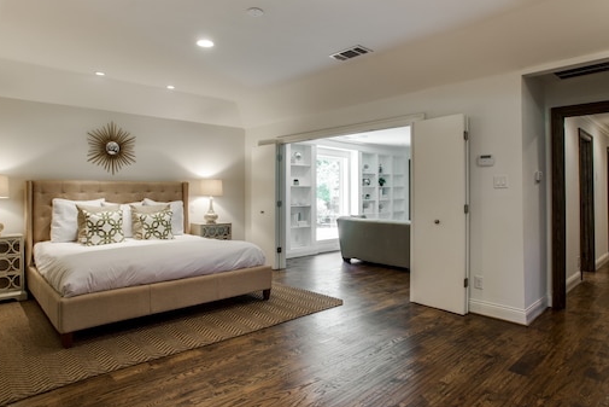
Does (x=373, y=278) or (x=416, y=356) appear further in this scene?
(x=373, y=278)

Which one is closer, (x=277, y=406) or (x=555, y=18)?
(x=277, y=406)

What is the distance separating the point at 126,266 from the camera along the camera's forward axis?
3.23 meters

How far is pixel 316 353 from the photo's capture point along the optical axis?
9.60ft

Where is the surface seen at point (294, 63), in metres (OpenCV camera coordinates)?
(-0.11, -1.49, 4.04)

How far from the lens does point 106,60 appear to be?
3.88 metres

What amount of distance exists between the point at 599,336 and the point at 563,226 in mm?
1229

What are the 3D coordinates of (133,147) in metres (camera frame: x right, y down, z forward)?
(-2.40, -0.78, 5.29)

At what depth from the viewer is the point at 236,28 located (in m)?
3.13

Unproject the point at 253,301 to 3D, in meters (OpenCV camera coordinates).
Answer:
(-0.56, 1.06, 4.22)

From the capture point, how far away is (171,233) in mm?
4762

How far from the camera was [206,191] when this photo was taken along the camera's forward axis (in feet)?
18.7

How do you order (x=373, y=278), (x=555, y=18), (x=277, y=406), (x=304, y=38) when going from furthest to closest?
(x=373, y=278), (x=304, y=38), (x=555, y=18), (x=277, y=406)

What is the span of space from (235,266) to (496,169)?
271 centimetres

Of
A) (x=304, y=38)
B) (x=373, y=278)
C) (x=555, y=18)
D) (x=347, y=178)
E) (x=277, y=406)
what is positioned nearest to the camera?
(x=277, y=406)

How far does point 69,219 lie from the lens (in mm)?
4378

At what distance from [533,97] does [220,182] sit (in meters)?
4.11

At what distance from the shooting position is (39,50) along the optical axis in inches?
139

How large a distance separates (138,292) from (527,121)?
12.5ft

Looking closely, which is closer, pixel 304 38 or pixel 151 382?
pixel 151 382

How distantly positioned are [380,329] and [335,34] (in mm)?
2579

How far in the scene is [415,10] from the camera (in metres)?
2.85

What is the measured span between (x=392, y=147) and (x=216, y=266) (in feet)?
22.0
